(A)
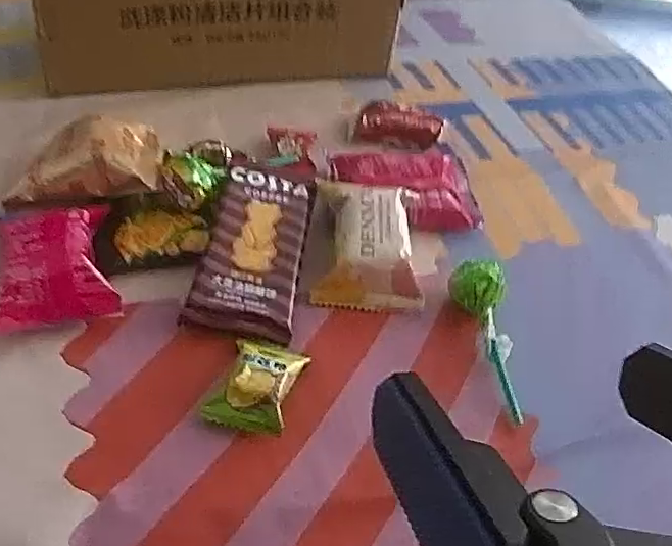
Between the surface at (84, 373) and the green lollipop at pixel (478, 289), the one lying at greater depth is the green lollipop at pixel (478, 289).
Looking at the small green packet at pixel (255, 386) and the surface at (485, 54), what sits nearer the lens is the small green packet at pixel (255, 386).
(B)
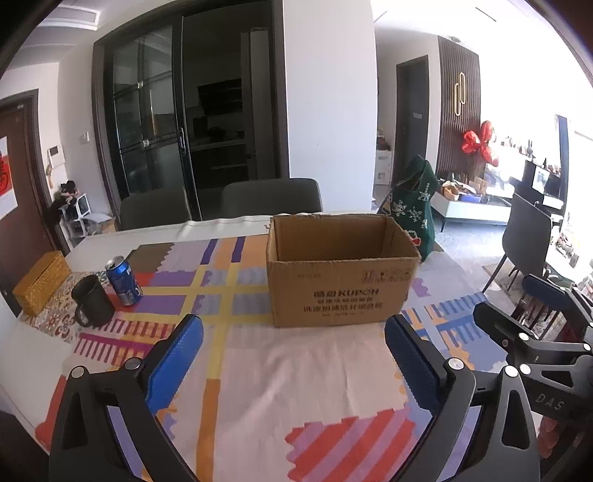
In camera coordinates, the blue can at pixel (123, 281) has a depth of 39.3 cm.
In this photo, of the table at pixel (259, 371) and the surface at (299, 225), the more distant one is the surface at (299, 225).
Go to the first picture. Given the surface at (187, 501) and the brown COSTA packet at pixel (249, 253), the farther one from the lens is the brown COSTA packet at pixel (249, 253).
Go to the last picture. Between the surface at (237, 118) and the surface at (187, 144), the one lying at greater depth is the surface at (237, 118).
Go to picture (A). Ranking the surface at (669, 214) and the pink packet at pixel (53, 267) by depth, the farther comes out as the surface at (669, 214).
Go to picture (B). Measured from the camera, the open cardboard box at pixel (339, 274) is 31.7 cm away.
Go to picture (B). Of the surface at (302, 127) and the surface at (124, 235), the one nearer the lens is the surface at (124, 235).
